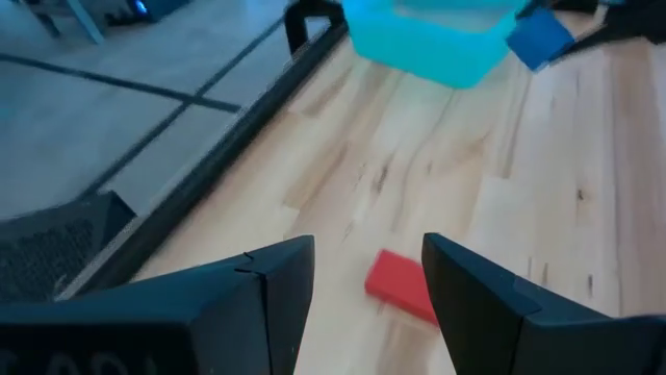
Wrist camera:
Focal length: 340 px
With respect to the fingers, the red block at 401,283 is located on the right.
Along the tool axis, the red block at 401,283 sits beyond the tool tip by 91 millimeters.
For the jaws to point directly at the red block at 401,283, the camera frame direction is down.
